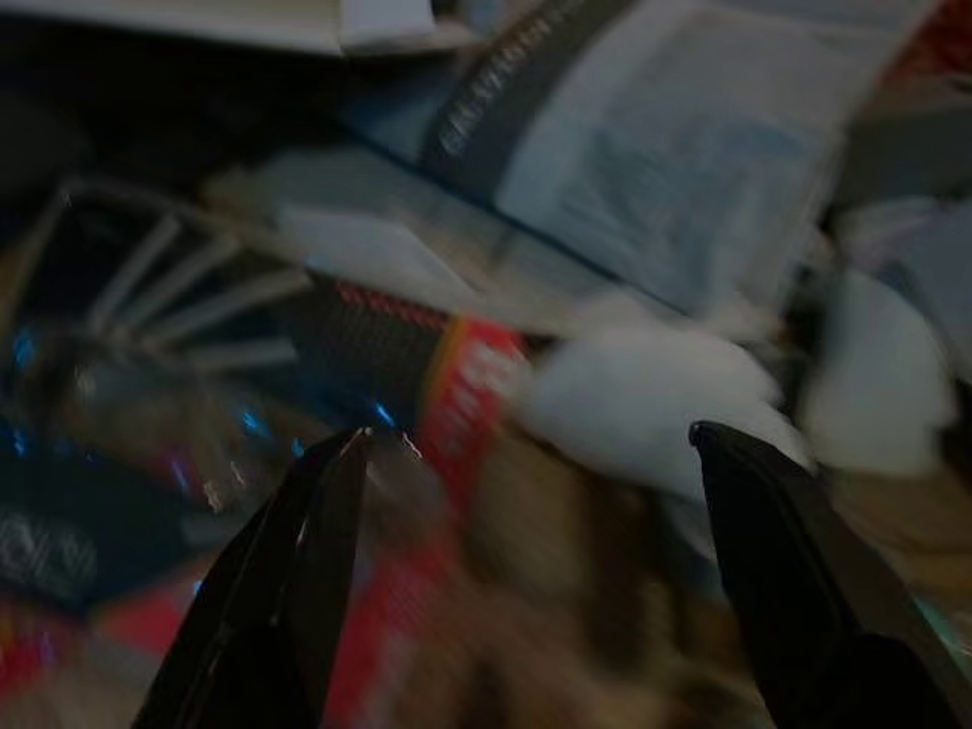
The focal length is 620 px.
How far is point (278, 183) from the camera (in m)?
0.183
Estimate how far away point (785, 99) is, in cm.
13.6
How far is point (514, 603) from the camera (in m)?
0.131
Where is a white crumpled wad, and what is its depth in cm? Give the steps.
Location: (653, 389)
Opposite edges: (643, 484), (699, 333)
Size in pixels = √((699 - 643)² + (484 - 333)²) = 161 px
Actual size ≈ 3.3 cm
Depth = focal length · actual size / size in pixels = 620 · 3.3 / 161 = 12.7 cm
